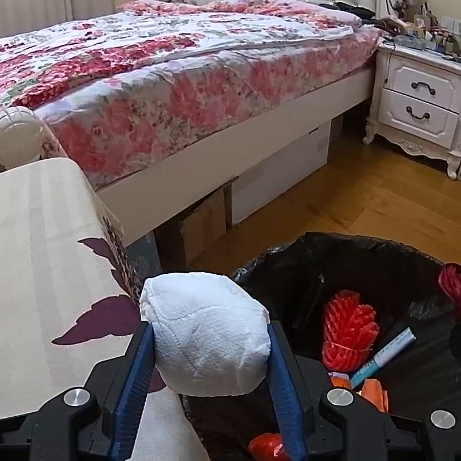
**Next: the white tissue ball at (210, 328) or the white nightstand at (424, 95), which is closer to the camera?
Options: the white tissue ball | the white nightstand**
the white tissue ball

